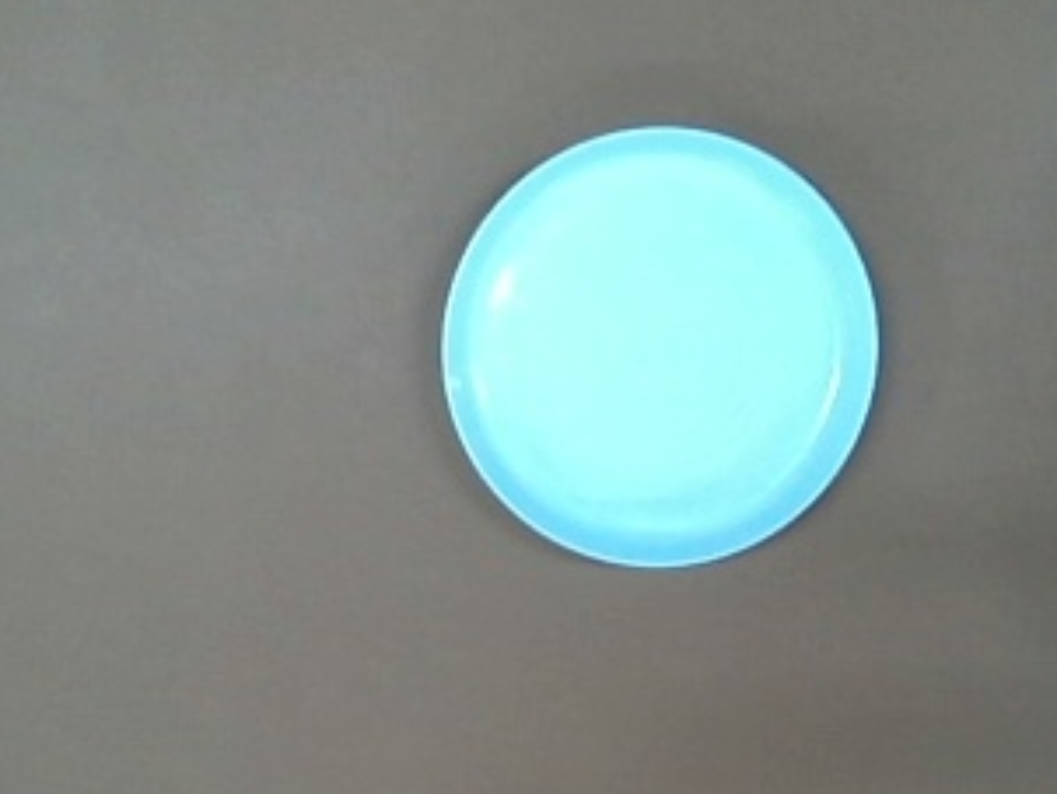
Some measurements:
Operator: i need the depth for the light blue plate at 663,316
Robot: 58.9 centimeters.
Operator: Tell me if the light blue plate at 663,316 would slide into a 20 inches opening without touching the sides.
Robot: Yes.
